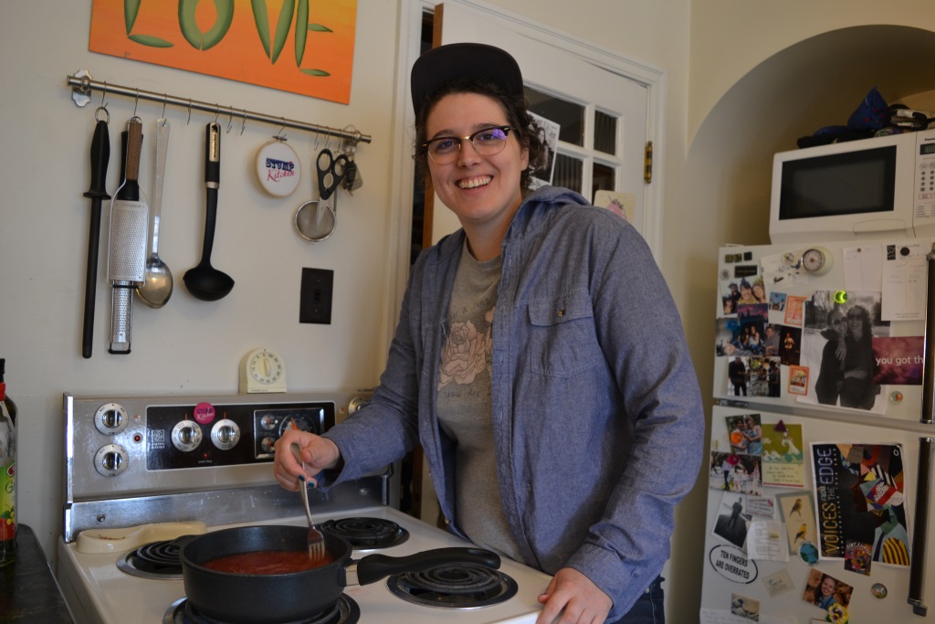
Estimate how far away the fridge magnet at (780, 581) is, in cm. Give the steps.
Opposite edges: (765, 588), (791, 578)
Physical span across the line of sight ≈ 7.5 cm
Span in the image = sqrt((791 - 765)^2 + (588 - 578)^2) = 28 px
Focal length ≈ 720 px
Depth = focal length * physical span / span in the image = 720 * 7.5 / 28 = 192.9 cm
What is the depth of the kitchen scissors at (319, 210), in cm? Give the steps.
Opposite edges: (340, 153), (311, 242)
Physical span across the line of sight ≈ 21.2 cm
Span in the image = sqrt((340 - 311)^2 + (242 - 153)^2) = 94 px
Depth = focal length * physical span / span in the image = 720 * 21.2 / 94 = 162.4 cm
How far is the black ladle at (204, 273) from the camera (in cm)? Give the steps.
Opposite edges: (206, 124), (222, 299)
Physical span across the line of sight ≈ 35.7 cm
Span in the image = sqrt((222 - 206)^2 + (299 - 124)^2) = 176 px
Depth = focal length * physical span / span in the image = 720 * 35.7 / 176 = 146.0 cm
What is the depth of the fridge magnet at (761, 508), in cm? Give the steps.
Opposite edges: (744, 505), (774, 508)
Physical span across the line of sight ≈ 8.4 cm
Span in the image = sqrt((774 - 744)^2 + (508 - 505)^2) = 30 px
Depth = focal length * physical span / span in the image = 720 * 8.4 / 30 = 201.6 cm
